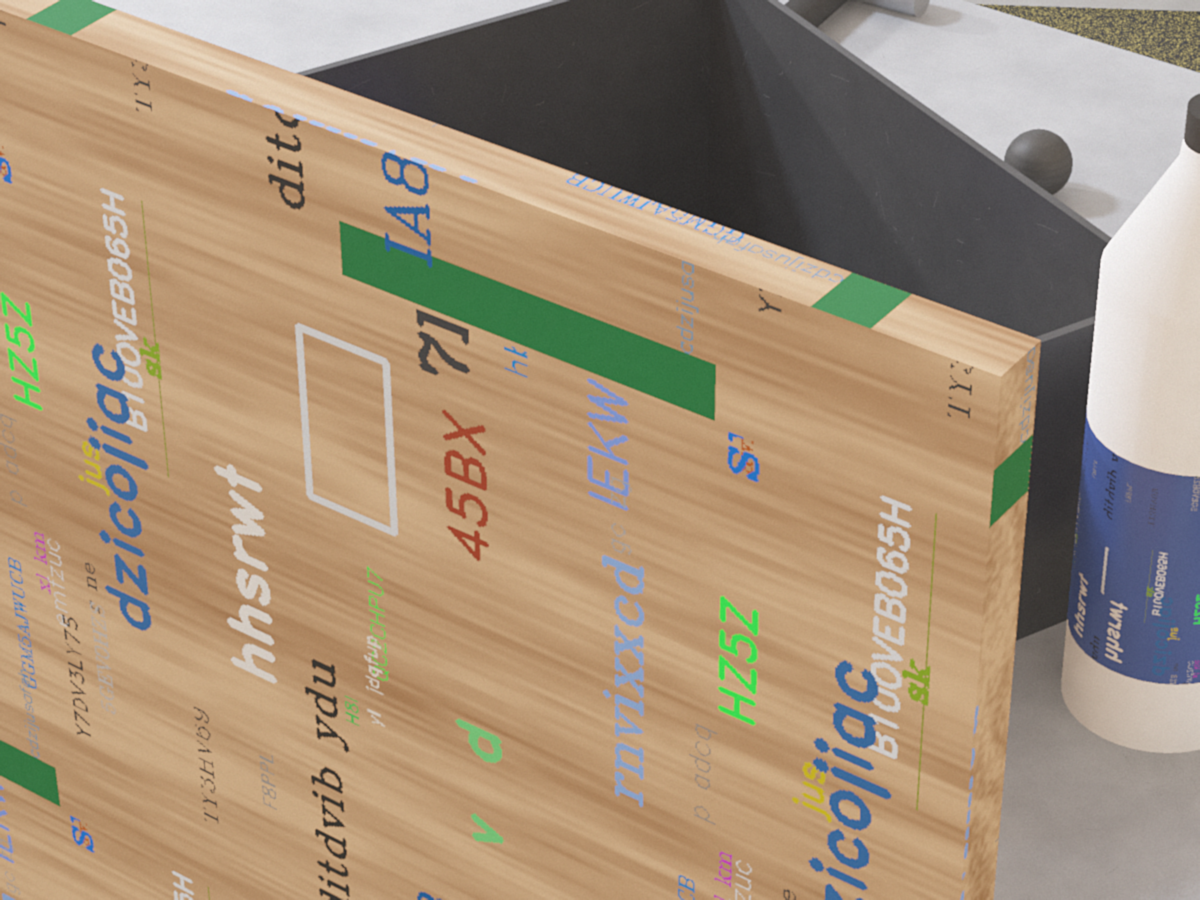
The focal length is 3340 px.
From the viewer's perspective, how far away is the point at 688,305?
87.6 centimetres

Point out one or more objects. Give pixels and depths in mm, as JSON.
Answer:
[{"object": "ball", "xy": [1041, 158], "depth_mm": 1904}]

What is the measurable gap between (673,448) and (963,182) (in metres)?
0.78

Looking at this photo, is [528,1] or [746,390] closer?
[746,390]

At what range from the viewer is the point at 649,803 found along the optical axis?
984 mm

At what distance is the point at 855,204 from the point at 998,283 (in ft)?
0.41

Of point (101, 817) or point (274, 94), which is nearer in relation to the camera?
point (274, 94)

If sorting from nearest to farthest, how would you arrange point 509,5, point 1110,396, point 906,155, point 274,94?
1. point 274,94
2. point 1110,396
3. point 906,155
4. point 509,5

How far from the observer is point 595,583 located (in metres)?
0.95

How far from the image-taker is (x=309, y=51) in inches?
81.96

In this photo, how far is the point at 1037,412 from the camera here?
1.52 meters

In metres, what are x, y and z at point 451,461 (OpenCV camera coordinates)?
(-0.043, 0.003, 0.963)

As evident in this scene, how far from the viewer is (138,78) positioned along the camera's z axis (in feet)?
3.16

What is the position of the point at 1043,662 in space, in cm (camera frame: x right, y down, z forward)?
(21.0, 10.0, 158.0)

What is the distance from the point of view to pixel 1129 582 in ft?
4.85

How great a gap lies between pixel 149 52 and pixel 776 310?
219 millimetres

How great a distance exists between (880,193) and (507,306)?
834mm

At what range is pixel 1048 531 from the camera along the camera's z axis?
156.6 centimetres
